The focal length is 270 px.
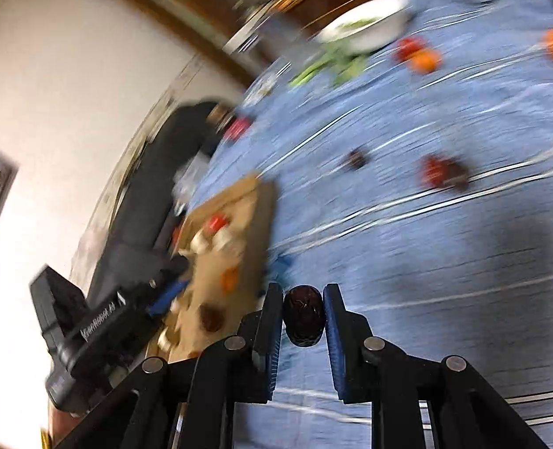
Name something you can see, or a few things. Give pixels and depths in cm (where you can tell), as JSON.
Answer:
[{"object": "blue checked cloth", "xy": [480, 225], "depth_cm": 14.5}, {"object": "orange fruit", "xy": [229, 278]}, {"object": "dark chair", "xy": [150, 203], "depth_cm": 120.4}, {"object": "dark brown date", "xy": [304, 315], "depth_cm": 10.3}, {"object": "white bowl", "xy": [365, 25]}]

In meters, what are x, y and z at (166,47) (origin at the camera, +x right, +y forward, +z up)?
(-0.745, 1.388, 1.144)

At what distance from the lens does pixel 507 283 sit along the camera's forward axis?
0.116 m

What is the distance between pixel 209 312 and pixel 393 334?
21.6 cm

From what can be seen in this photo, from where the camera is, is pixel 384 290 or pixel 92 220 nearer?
pixel 384 290

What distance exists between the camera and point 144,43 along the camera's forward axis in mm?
1293

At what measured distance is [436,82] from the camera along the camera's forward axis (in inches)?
8.75

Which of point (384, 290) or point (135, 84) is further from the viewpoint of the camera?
point (135, 84)

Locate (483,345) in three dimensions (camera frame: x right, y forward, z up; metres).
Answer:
(0.119, 0.111, -0.073)

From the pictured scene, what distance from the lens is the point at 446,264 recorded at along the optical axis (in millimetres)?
155

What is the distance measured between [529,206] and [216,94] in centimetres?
178.2

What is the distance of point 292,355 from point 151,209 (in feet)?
3.844

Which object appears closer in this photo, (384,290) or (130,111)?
(384,290)

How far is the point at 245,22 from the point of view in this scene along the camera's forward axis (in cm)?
102.4

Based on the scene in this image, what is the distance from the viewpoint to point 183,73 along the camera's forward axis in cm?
147.4

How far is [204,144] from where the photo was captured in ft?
4.350

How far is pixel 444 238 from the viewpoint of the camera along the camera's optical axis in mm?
164

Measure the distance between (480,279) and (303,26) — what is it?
1.119 m
